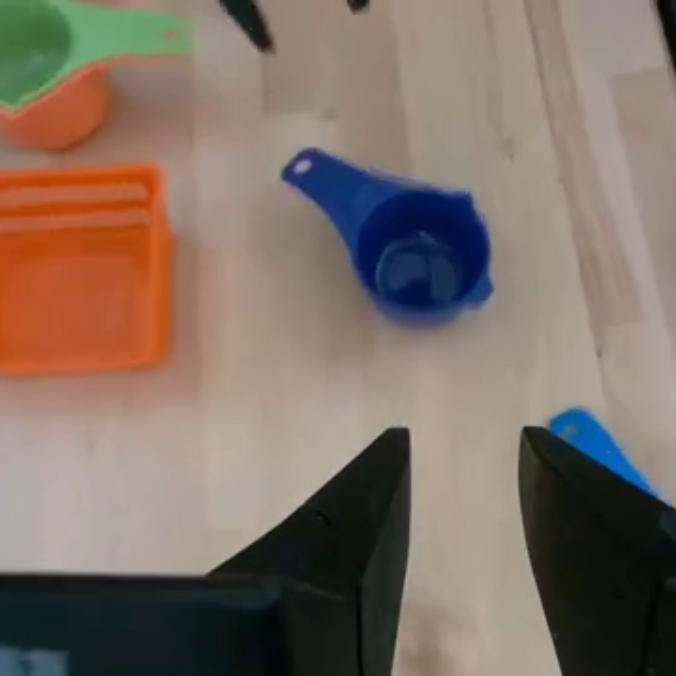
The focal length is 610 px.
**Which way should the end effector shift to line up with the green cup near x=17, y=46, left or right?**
That's left.

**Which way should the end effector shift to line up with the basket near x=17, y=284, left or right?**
That's left.

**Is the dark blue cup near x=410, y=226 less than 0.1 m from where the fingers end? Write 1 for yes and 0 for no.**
0

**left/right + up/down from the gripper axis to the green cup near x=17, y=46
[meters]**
The gripper should go 0.26 m left and 0.10 m up.

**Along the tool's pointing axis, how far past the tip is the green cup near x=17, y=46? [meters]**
Looks like 0.34 m.

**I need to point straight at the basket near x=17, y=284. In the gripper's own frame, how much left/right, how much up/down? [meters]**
Aligning the claw with the basket near x=17, y=284 in gripper coordinates takes 0.25 m left and 0.04 m down.

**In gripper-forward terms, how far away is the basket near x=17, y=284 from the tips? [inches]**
10 in forward.

